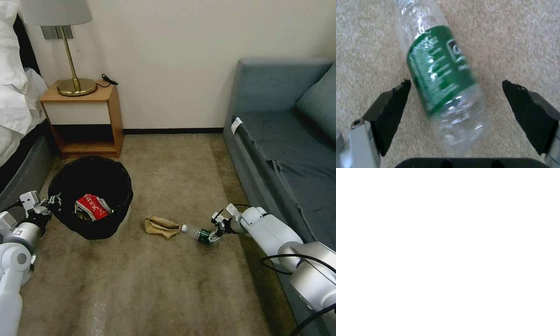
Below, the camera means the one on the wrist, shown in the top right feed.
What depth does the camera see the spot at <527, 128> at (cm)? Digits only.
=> 9.1
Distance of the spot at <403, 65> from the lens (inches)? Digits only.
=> 6.4
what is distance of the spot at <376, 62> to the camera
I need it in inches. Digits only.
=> 6.5
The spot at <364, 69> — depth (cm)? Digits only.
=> 16.3
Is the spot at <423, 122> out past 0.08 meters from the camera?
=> Yes
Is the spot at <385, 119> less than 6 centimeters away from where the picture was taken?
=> No
